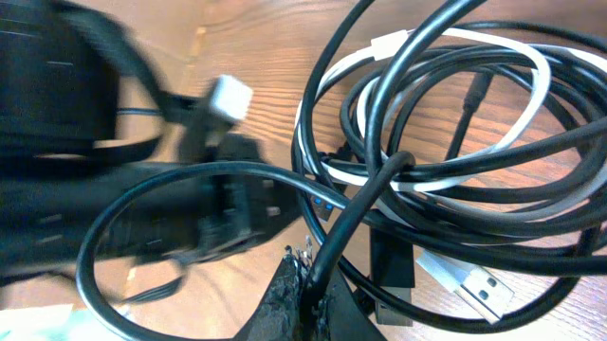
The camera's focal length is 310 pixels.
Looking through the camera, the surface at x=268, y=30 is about 19.8 inches away.
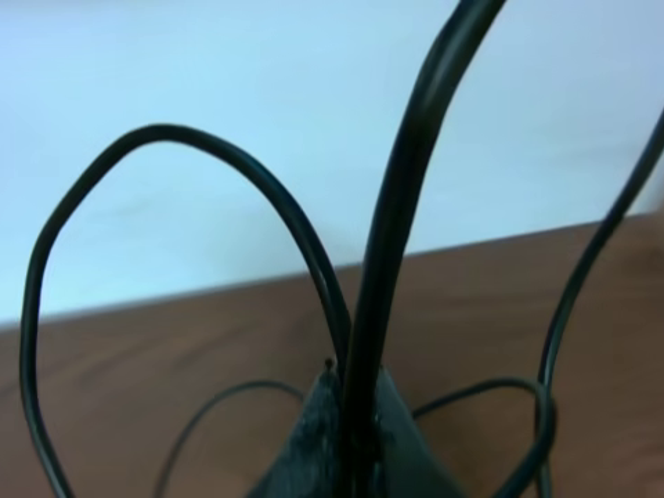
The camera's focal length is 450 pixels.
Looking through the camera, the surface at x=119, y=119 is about 16.7 inches away.
